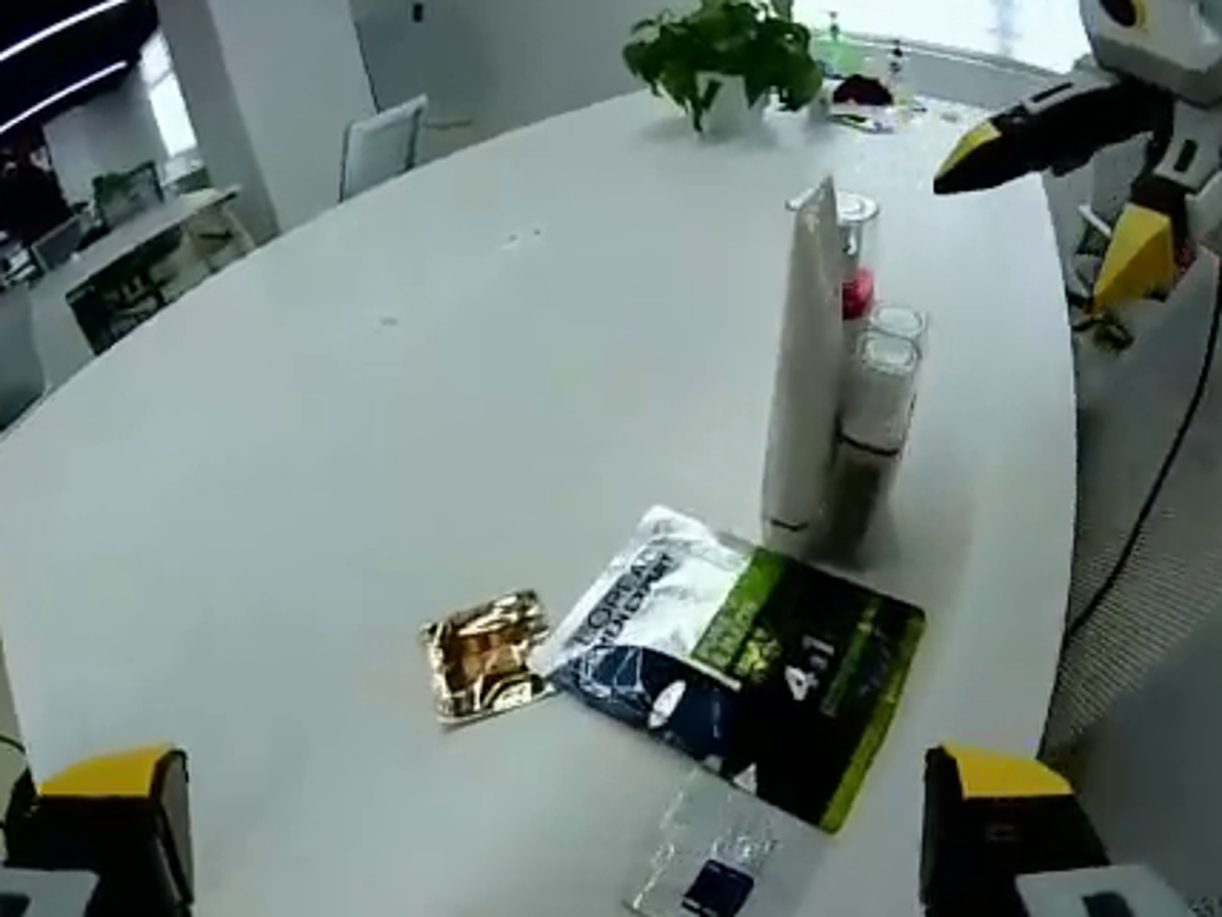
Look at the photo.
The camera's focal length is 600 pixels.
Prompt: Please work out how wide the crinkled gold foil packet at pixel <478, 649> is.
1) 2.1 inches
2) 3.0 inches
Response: 1)

